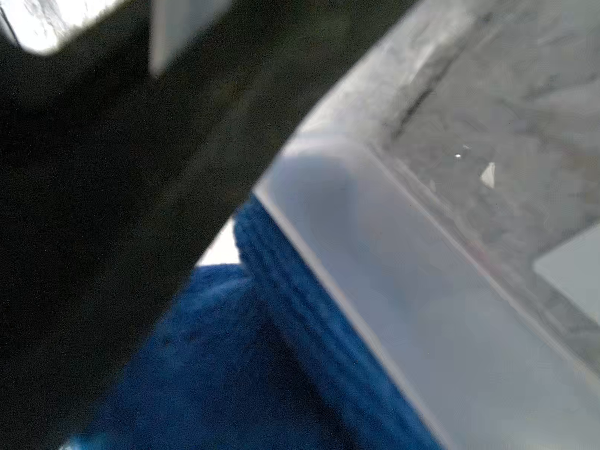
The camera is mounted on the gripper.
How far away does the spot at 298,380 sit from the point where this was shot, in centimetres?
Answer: 5.4 centimetres.
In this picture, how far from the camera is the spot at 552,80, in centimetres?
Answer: 4.7 centimetres.
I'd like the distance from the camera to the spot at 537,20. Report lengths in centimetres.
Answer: 4.5 centimetres.
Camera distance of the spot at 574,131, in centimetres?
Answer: 4.9 centimetres.
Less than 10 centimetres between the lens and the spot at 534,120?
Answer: Yes.
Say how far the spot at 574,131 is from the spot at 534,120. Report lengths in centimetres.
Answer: 0.6 centimetres.
